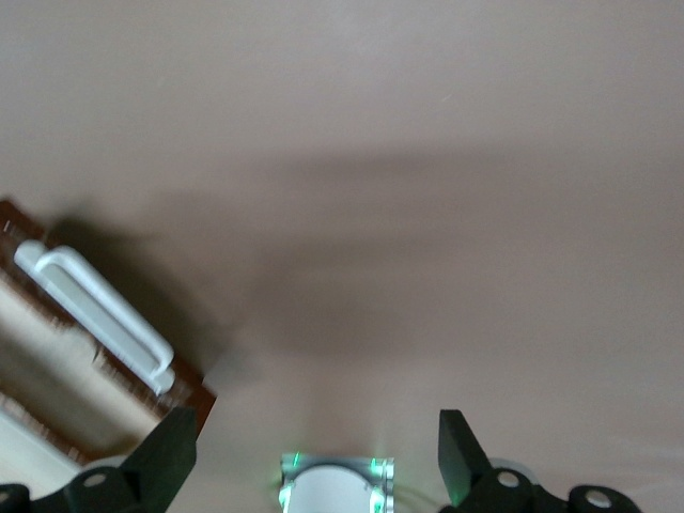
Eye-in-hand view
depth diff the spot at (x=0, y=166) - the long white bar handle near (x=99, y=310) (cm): 9
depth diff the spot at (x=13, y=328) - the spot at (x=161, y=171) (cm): -7
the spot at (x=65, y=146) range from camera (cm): 49
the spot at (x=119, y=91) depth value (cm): 46
